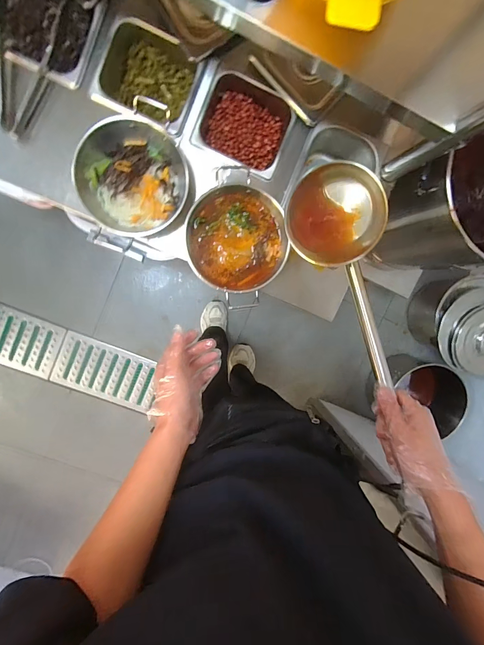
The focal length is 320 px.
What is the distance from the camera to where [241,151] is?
64.1cm

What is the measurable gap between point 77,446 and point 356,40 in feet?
5.443

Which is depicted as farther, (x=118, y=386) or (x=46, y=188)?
(x=118, y=386)

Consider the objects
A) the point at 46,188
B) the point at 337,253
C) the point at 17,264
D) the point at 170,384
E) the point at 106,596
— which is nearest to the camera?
the point at 106,596

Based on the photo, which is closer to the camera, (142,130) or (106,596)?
(106,596)

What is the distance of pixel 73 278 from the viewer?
1.320m

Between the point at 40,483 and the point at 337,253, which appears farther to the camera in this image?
the point at 40,483

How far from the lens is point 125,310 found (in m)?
1.396

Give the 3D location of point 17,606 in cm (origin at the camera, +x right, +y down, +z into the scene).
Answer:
(-18.8, 23.8, 26.6)

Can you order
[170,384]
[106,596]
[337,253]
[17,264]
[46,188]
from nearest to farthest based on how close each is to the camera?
[106,596] < [170,384] < [337,253] < [46,188] < [17,264]

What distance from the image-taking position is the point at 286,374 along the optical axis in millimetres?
1449

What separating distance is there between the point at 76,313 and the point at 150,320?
0.303 metres

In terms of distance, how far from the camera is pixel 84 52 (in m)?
0.564

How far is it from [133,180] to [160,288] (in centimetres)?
85.5

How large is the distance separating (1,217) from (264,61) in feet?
4.052

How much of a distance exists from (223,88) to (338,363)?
1.093m

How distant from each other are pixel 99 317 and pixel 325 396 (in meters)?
1.050

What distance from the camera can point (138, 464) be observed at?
40.1 cm

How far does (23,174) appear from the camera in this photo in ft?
1.896

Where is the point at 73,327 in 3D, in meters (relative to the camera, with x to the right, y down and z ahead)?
(-0.724, 0.020, 1.365)

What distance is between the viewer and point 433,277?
1421 millimetres

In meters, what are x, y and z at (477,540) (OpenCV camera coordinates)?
(0.264, 0.245, 0.357)

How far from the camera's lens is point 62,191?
600 mm
